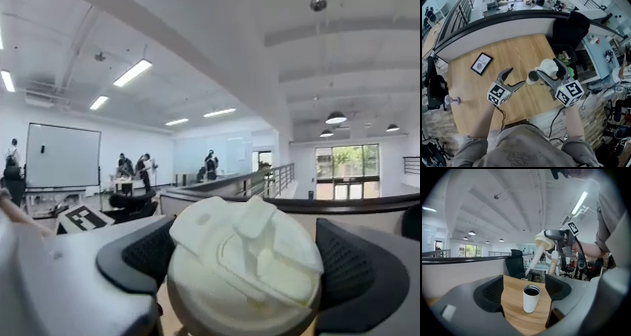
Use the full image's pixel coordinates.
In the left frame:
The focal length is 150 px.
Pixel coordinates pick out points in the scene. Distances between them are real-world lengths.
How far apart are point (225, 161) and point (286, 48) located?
4495 millimetres

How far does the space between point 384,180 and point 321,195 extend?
3220mm

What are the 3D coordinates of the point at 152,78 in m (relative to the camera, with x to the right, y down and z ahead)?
(-1.802, -2.567, 4.009)

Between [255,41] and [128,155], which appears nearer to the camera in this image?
[255,41]

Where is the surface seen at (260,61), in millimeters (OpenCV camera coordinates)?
(961, -2197, 2536)

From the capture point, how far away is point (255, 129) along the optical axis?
17.934 feet

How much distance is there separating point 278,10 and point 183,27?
2205 millimetres

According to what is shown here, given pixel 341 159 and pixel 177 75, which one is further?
pixel 341 159

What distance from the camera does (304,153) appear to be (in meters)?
6.16

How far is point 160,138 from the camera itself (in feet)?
22.57

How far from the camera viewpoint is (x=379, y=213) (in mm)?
349

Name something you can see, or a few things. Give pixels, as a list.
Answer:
- lid (245, 271)

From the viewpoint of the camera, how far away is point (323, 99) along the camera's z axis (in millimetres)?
4159

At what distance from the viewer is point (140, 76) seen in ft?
12.69

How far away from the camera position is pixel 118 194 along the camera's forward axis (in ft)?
3.26

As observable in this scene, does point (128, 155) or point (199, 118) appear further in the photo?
point (199, 118)

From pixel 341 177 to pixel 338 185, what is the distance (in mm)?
430

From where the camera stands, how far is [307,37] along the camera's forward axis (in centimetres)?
196.0
